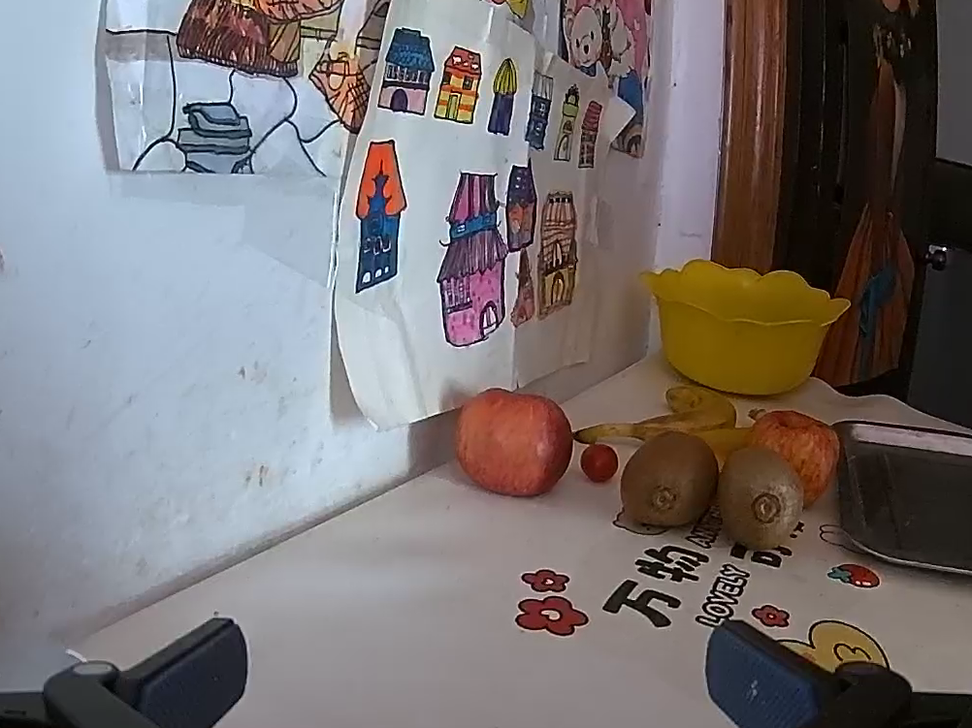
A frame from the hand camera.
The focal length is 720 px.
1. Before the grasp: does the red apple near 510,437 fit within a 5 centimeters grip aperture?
no
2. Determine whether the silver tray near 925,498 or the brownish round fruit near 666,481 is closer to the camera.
the brownish round fruit
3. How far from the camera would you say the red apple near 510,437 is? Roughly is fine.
41 centimeters
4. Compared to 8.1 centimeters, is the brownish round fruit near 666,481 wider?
no
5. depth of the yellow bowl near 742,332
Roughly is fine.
64 centimeters
